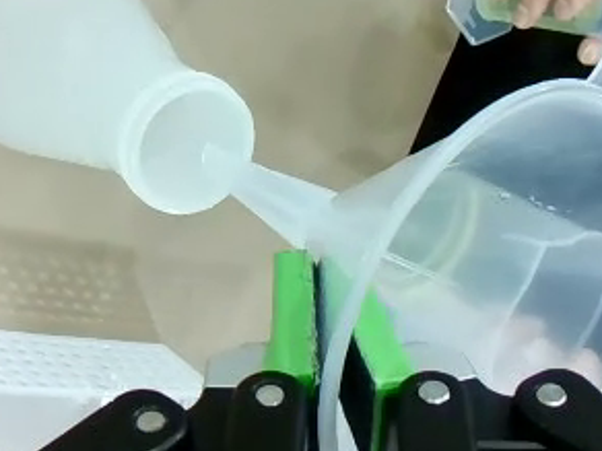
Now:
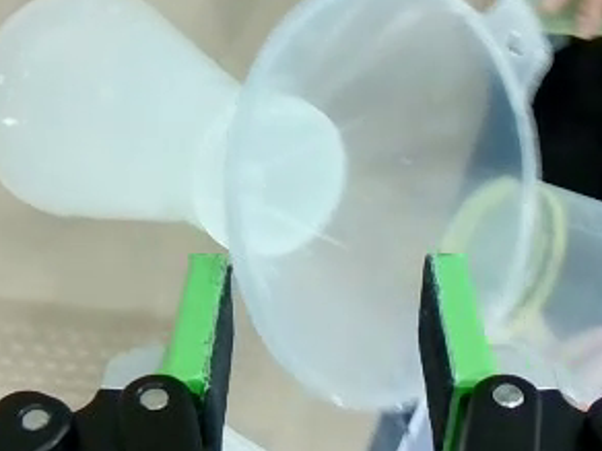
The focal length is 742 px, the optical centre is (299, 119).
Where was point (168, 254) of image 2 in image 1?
[121, 190]
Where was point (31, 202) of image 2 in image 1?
[0, 139]
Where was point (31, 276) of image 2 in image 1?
out of view
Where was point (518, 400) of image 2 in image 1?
on the gripper
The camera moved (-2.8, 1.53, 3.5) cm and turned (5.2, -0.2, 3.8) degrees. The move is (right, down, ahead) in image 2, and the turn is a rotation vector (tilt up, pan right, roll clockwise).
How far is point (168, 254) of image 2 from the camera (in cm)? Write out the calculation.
Same point in image 1: (121, 190)
Lens distortion: small
With the camera's turn undone = (121, 190) rotated by (-5.2, 0.2, -3.8) degrees = (129, 270)
Disparity in x = 129 - 168 = -39 px
Pixels from centre = 129 - 299 = -170 px
Depth = (focal length × move right - pixels from centre × move ahead) / disparity = (742 × (-2.8) - (-170) × 3.5) / (-39) = (-2077.6 - (-595)) / (-39) = -1482.6 / (-39) = 38.0 cm
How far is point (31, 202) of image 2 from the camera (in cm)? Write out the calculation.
Same point in image 1: (0, 139)
Lens distortion: too large to triangulate
Estimated depth ≈ 32.9 cm
